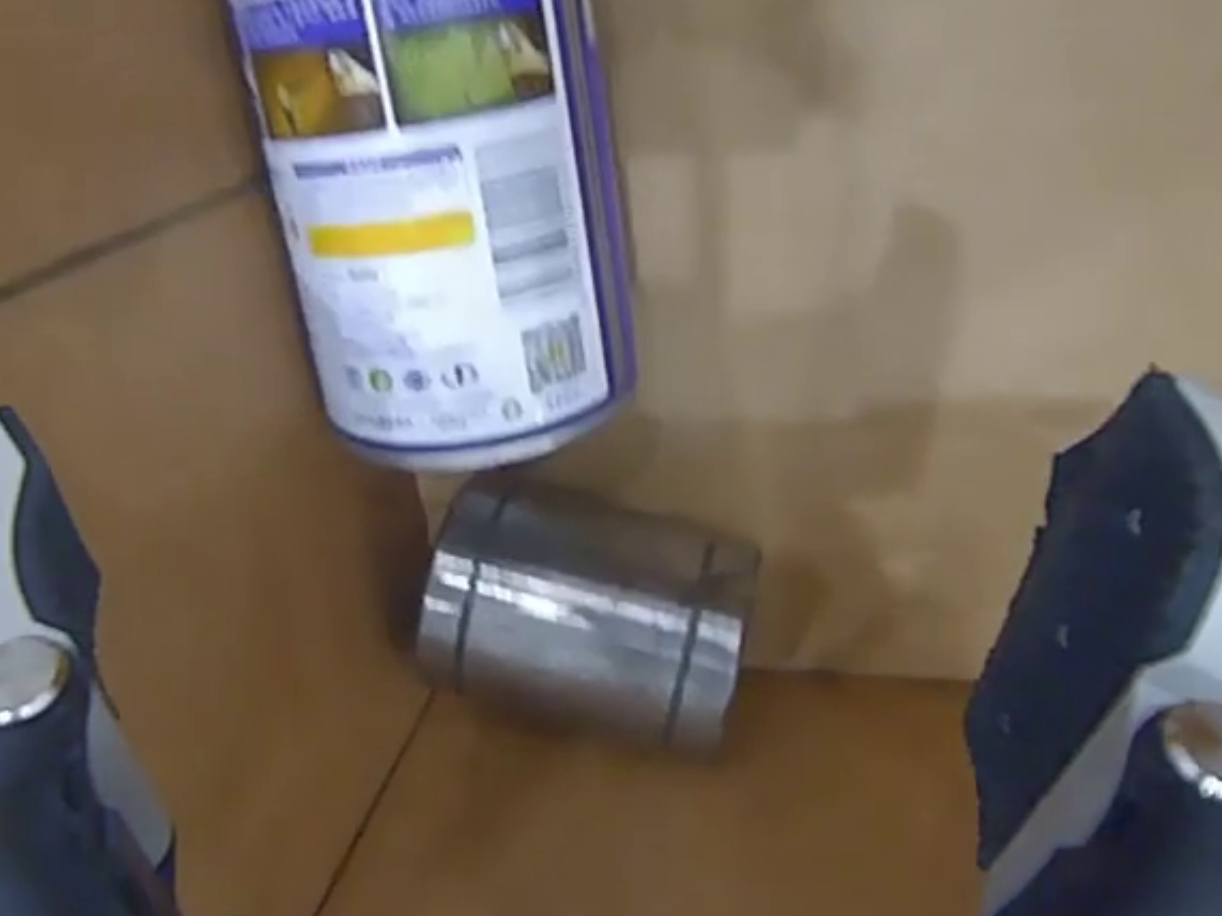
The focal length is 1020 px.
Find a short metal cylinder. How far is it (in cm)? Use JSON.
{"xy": [589, 640], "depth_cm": 21.3}
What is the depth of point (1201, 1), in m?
0.183
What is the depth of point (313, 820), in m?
0.210
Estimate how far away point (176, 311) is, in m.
0.173
